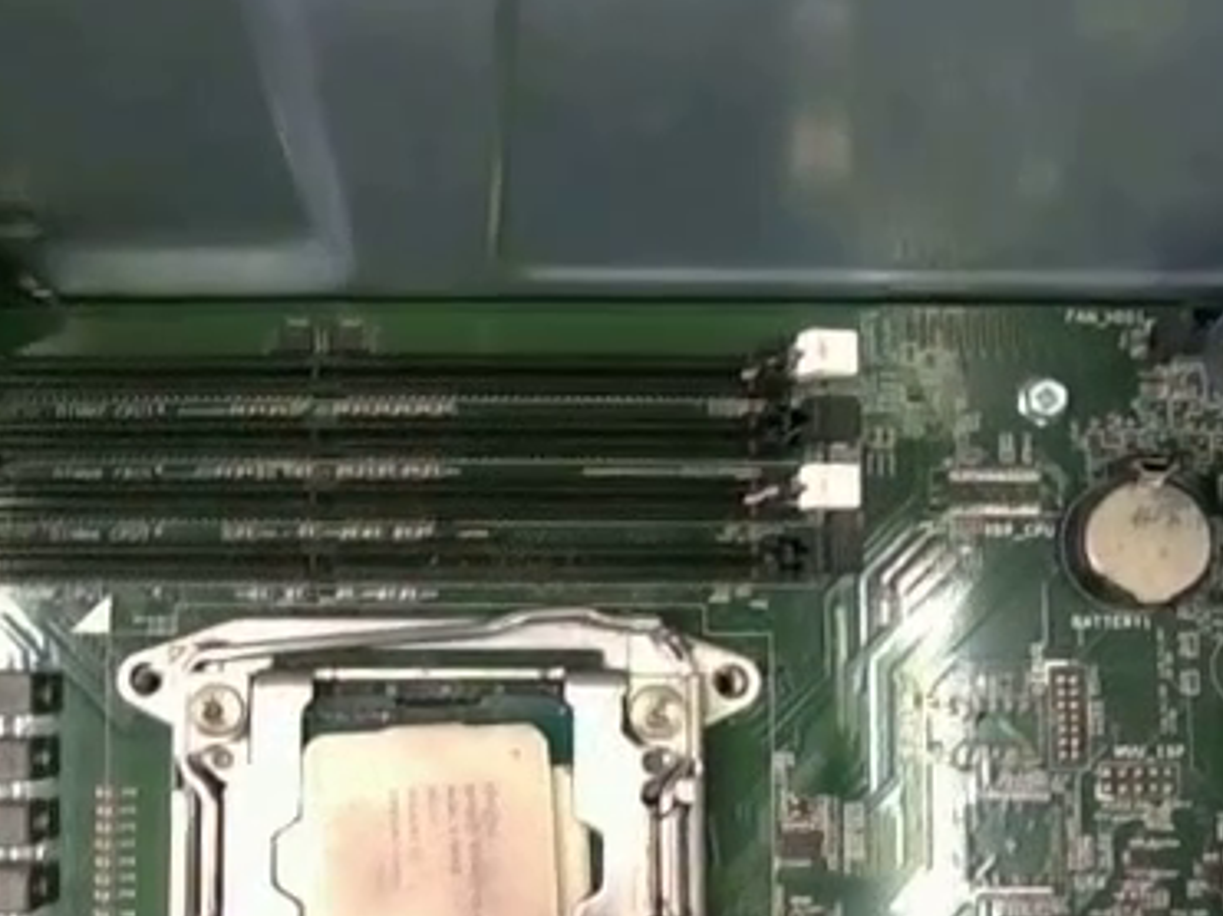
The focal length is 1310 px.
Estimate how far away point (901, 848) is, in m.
0.209
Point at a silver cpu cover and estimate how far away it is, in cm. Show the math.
Position in the image: (647, 855)
Opposite edges: (172, 850), (703, 860)
Size in the image = √((703 − 172)² + (860 − 850)²) = 531 px
True size ≈ 8.3 cm
Distance from the camera = focal length × true size ÷ size in the image = 1310 × 8.3 ÷ 531 = 20.5 cm
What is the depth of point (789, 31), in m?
0.135
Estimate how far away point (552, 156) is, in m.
0.166
